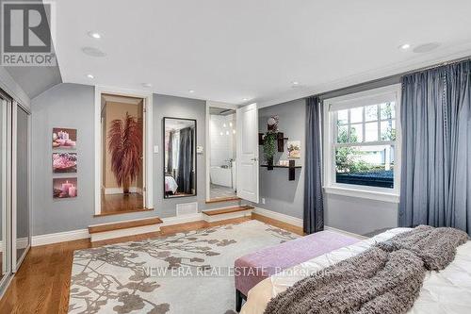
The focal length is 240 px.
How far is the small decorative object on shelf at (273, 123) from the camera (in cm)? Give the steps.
Opposite edges: (272, 115), (272, 132)
Real size ≈ 34.1 cm
Apparent size = 132 − 115 = 17 px
Distance from the camera = focal length × real size ÷ apparent size = 240 × 34.1 ÷ 17 = 481.4 cm
